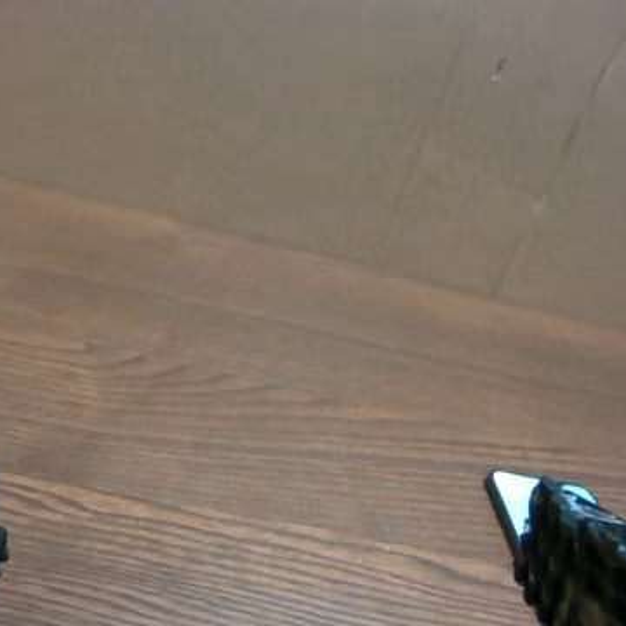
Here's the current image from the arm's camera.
Test item: indicate whether the phone at pixel (x=510, y=486) is located left or right of the gripper. Reply in plain English. -> That's right.
How far is it, along the gripper's heading, from the fingertips to the phone at pixel (x=510, y=486)? [cm] Roughly is fine. Reply in plain English. -> It's 21 cm.
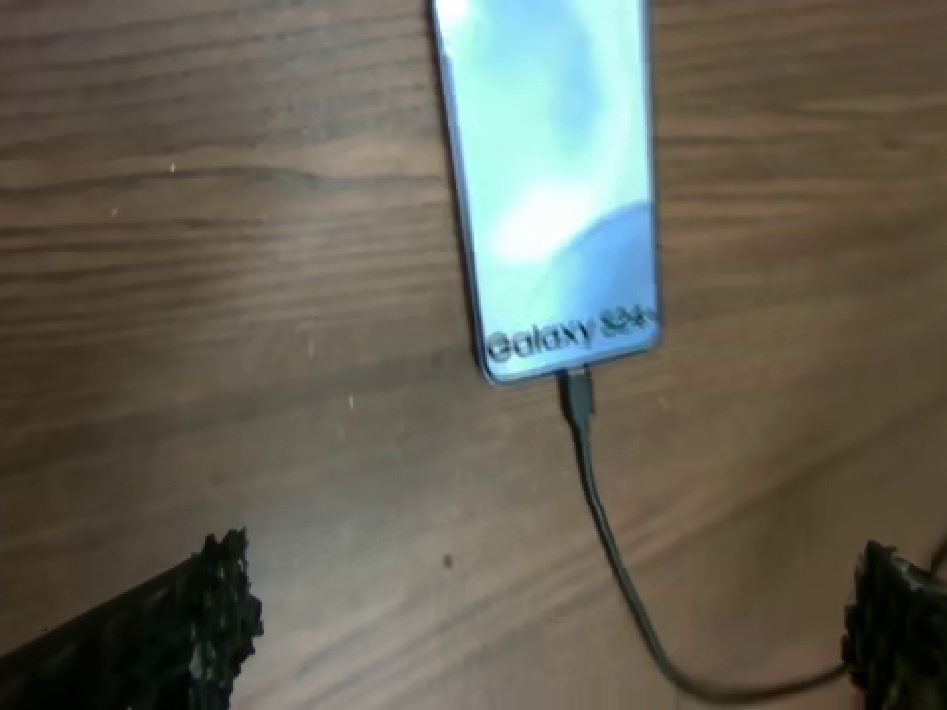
How far is it, along the gripper's heading, from the fingertips to the phone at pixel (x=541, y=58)? [cm] Roughly is fine. Reply in plain English. -> It's 16 cm.
